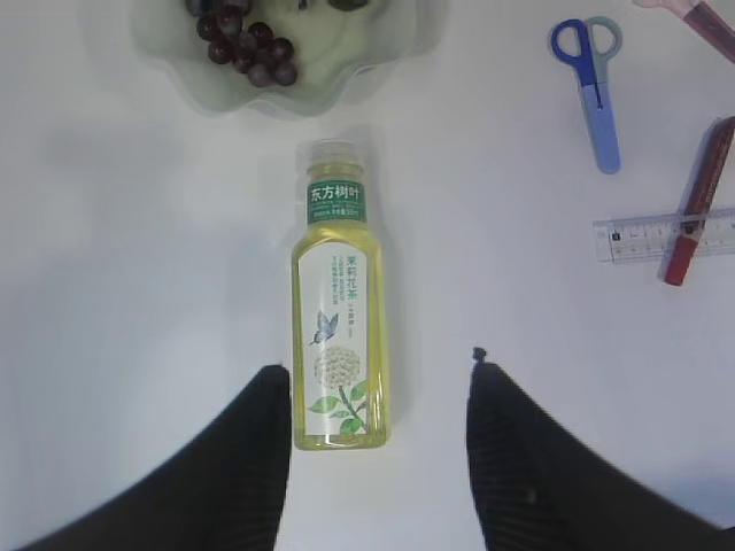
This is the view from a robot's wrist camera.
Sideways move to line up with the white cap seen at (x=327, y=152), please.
left: 3.2 centimeters

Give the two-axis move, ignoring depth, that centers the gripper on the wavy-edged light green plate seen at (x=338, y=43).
left: 2.9 centimeters, then up: 7.0 centimeters

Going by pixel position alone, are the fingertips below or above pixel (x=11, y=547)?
above

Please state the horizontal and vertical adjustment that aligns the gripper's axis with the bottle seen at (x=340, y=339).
left: 2.1 centimeters, then down: 10.2 centimeters

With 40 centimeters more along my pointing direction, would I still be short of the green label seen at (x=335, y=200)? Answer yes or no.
no

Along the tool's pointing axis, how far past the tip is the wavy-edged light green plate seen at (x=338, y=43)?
38.0 centimeters

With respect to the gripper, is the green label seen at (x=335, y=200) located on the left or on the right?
left

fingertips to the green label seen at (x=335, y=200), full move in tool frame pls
left: 2.6 centimeters, then down: 2.8 centimeters, then forward: 26.7 centimeters

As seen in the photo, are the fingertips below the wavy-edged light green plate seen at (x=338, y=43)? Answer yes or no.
yes

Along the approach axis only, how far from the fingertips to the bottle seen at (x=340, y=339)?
21.0 centimeters

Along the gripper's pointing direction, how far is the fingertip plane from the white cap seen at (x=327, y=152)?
29.1 centimeters

